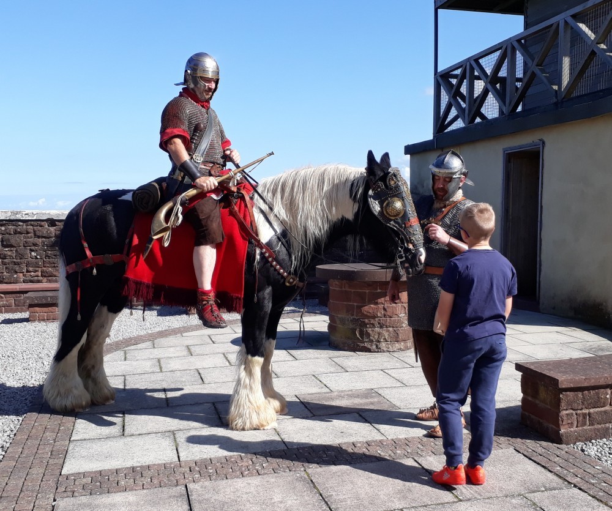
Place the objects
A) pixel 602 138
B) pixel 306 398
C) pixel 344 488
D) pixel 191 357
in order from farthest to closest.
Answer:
pixel 602 138 > pixel 191 357 > pixel 306 398 > pixel 344 488

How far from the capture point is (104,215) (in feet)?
13.2

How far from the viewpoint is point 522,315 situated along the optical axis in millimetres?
8219

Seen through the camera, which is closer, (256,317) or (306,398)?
(256,317)

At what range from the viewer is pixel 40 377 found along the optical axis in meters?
5.41

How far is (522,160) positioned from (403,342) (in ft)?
15.3

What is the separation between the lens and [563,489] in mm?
2877

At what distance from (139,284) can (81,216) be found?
771 mm

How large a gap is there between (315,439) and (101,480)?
51.7 inches

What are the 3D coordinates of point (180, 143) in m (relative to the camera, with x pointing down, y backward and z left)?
(-0.71, -3.52, 0.80)

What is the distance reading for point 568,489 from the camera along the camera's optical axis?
288 cm

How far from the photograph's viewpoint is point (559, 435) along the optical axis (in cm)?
348

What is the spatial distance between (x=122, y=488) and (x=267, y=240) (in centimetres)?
173

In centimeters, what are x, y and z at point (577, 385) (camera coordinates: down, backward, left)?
(81, -345, -169)

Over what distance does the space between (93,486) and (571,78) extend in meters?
7.97

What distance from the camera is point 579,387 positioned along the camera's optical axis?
3475mm

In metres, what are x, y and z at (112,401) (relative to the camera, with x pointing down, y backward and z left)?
(1.16, -4.41, 1.54)

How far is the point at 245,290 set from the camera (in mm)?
3773

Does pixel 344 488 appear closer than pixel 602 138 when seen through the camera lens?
Yes

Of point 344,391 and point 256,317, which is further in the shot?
point 344,391

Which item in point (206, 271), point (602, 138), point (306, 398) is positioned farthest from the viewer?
point (602, 138)

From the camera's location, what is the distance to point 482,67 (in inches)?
392

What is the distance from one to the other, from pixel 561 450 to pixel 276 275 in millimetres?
2090
